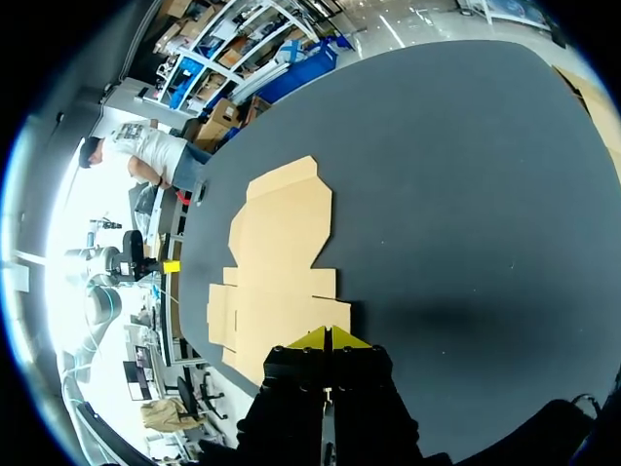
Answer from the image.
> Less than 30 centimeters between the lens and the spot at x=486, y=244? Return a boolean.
true
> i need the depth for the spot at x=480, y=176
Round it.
16 centimeters
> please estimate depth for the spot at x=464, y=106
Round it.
18 centimeters
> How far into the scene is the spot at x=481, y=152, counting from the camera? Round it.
16 centimeters
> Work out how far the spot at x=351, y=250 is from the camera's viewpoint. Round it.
24 centimeters
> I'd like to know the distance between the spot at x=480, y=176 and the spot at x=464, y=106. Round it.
11 centimeters
